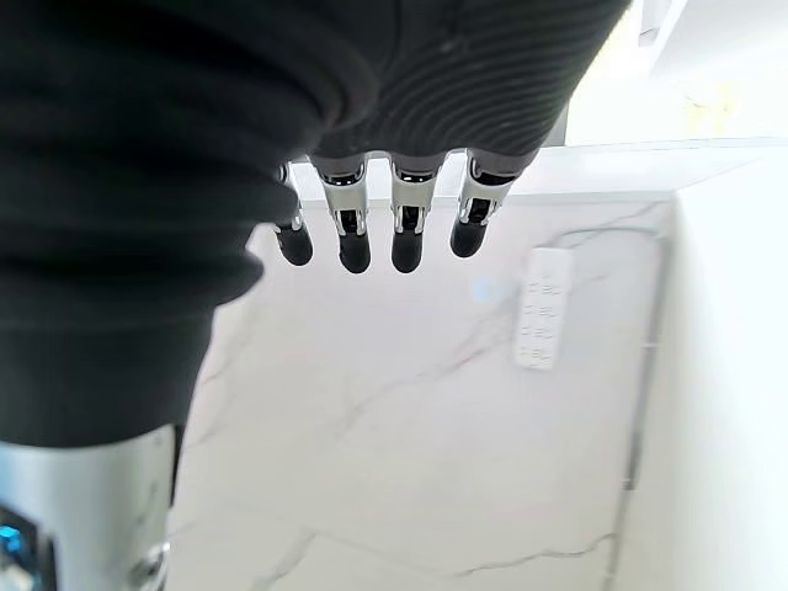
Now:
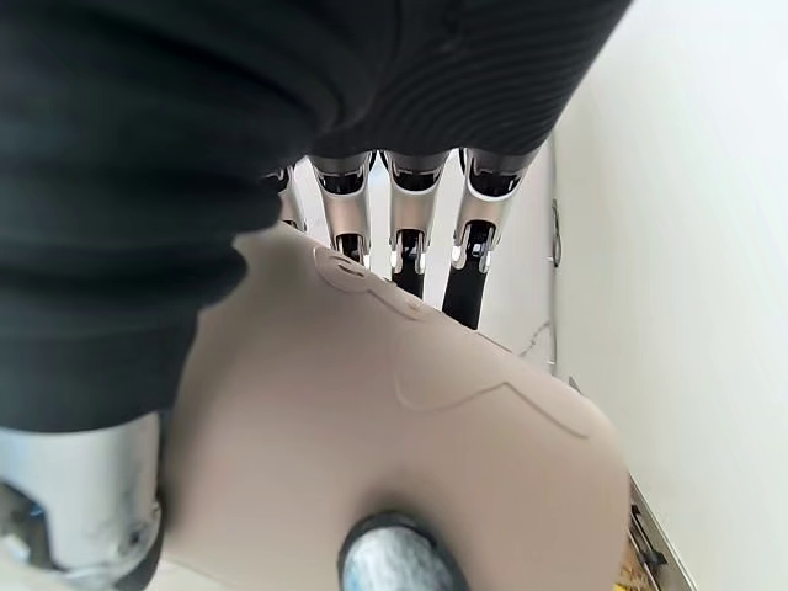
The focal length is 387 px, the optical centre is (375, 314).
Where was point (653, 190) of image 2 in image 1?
[676, 470]
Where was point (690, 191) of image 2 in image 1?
[694, 496]
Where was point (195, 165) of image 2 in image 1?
on the gripper
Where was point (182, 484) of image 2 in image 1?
out of view
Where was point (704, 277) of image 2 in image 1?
[686, 573]
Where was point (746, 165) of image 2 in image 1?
[723, 514]
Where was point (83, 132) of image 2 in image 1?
on the gripper
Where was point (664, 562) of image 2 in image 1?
out of view
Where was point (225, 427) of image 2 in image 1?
out of view
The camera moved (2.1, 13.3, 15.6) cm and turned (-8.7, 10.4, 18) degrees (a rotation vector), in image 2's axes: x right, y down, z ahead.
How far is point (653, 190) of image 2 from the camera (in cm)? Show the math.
Match in image 1: (676, 470)
Lens distortion: small
Corrected for the turn = (676, 470) rotated by (8.7, -10.4, -18) degrees = (590, 317)
Shift in y = 317 - 190 = 127 px
Pixels from centre = 317 - 314 = 3 px
Depth = (focal length × move down - pixels from centre × move ahead) / shift = (387 × 13.3 - 3 × 15.6) / 127 = (5147.1 - 46.8) / 127 = 5100.3 / 127 = 40.2 cm
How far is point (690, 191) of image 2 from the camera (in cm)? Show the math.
Match in image 1: (694, 496)
Lens distortion: small
Corrected for the turn = (694, 496) rotated by (8.7, -10.4, -18) degrees = (607, 333)
Shift in y = 333 - 191 = 142 px
Pixels from centre = 333 - 314 = 19 px
Depth = (focal length × move down - pixels from centre × move ahead) / shift = (387 × 13.3 - 19 × 15.6) / 142 = (5147.1 - 296.4) / 142 = 4850.7 / 142 = 34.2 cm
